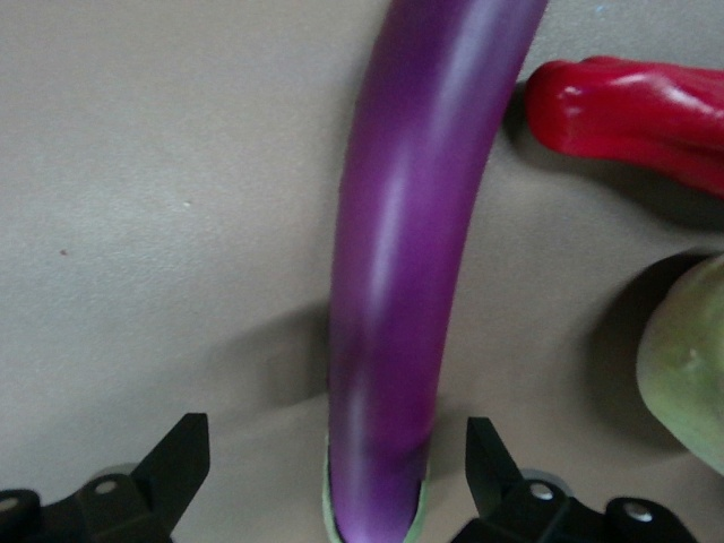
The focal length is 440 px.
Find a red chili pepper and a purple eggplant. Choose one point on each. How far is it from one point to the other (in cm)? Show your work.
Red chili pepper: at (652, 115), depth ≈ 11.8 cm
Purple eggplant: at (446, 61), depth ≈ 10.4 cm
Difference across the image ≈ 5.9 cm
Depth difference = 11.8 - 10.4 = 1.4 cm
Straight-line distance = √(difference across the image² + depth difference²) = √(5.9² + 1.4²) = 6.1 cm
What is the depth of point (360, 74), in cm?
14.0
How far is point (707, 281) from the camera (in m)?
0.133
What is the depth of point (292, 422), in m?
0.173
